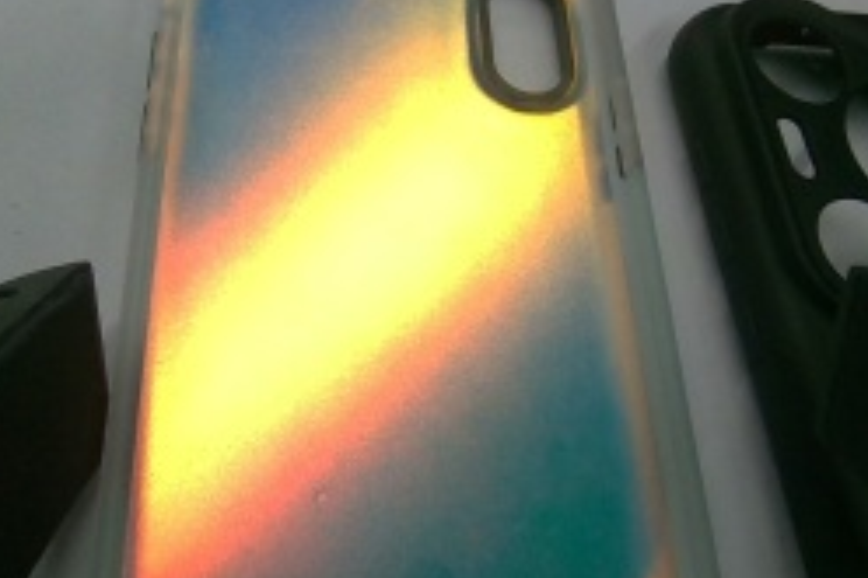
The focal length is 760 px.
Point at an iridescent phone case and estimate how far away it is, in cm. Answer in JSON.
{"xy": [404, 492], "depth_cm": 10.1}
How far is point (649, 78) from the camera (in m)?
0.138
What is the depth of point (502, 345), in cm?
11.1
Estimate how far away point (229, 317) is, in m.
0.107
